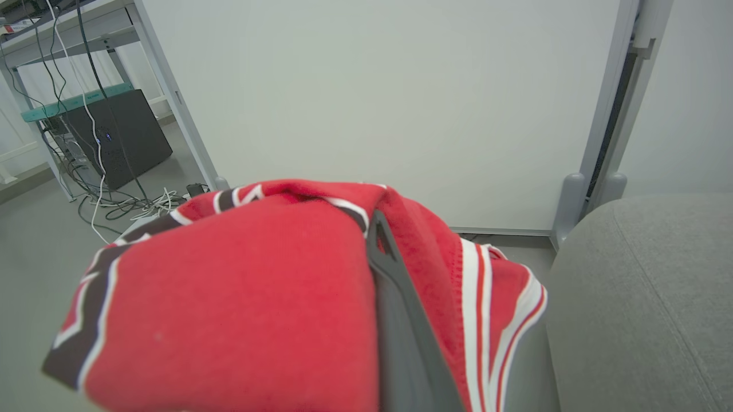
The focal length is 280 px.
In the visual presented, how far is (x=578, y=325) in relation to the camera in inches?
13.11

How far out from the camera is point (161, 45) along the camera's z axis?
675mm

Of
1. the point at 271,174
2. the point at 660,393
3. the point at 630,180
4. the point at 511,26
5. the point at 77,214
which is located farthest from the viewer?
the point at 77,214

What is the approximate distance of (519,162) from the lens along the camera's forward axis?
0.62 m

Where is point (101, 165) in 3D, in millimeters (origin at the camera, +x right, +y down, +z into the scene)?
(-1400, -204, 1433)

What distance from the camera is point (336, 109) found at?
656 mm

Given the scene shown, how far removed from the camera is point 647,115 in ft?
1.66

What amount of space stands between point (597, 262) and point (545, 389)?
0.989ft

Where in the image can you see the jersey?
(241,309)

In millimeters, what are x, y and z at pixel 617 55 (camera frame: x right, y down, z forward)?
(448, -262, 469)

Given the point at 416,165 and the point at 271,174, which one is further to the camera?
the point at 271,174

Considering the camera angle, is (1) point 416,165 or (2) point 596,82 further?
(1) point 416,165

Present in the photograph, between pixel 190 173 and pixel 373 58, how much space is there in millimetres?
1420

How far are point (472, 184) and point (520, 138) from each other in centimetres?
14.6

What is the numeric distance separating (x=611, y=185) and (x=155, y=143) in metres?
2.29

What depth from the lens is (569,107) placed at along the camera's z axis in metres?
0.54

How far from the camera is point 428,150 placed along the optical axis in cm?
65.9

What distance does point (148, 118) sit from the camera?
1.76 meters
